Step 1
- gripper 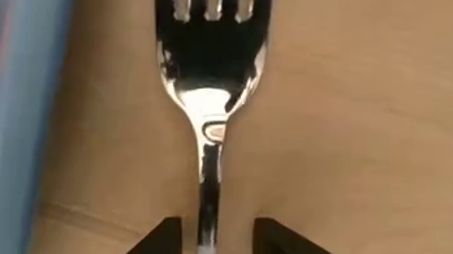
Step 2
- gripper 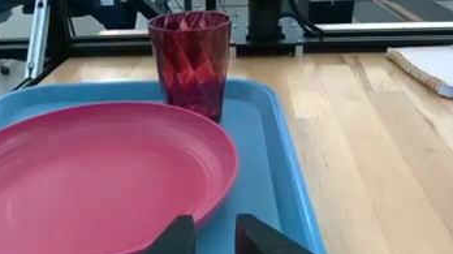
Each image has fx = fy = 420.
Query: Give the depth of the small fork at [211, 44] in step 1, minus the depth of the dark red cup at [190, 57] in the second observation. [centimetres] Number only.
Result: -32.8
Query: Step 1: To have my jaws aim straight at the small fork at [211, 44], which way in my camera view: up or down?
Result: up
